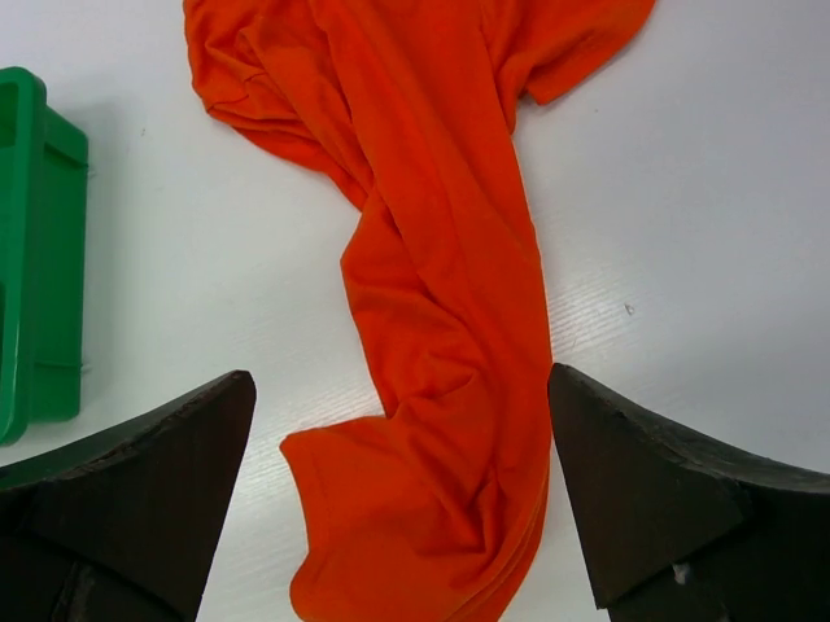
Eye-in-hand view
- Report fingertip-to-orange-red t-shirt at (387, 96) range. Reply in plain English.
- roughly 223 millimeters
- Sideways move to line up with the green plastic tray at (42, 145), please. Reply in plain English.
- 242 millimeters to the left.
- how far forward along the gripper's pointing direction is the green plastic tray at (42, 145) relative to the finger tips
Reply in plain English.
- That'd be 221 millimeters.
